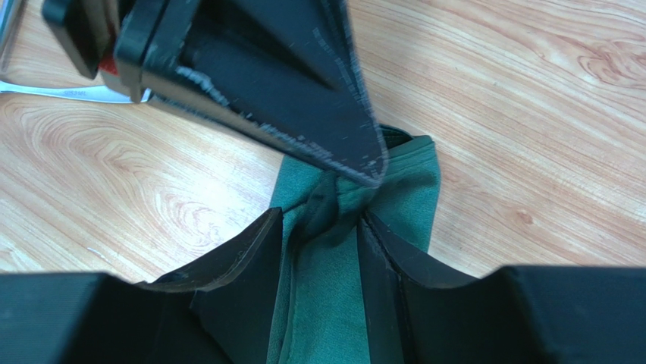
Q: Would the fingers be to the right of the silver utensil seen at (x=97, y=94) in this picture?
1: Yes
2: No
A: 1
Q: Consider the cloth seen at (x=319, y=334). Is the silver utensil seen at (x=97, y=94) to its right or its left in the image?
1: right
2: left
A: 2
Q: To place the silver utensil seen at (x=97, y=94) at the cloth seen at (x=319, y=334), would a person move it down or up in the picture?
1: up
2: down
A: 2
